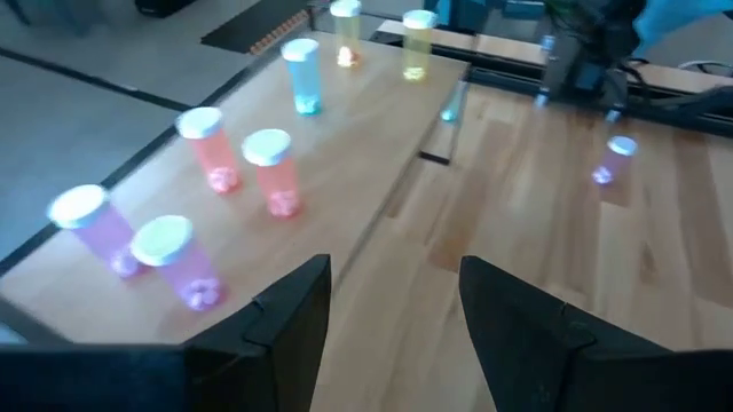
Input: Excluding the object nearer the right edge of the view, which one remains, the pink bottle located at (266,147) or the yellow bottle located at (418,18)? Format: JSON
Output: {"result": "the pink bottle"}
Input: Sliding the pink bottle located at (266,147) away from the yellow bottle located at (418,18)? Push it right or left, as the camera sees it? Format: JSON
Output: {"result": "left"}
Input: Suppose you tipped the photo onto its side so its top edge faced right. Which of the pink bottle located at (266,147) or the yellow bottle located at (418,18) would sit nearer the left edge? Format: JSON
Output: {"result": "the pink bottle"}
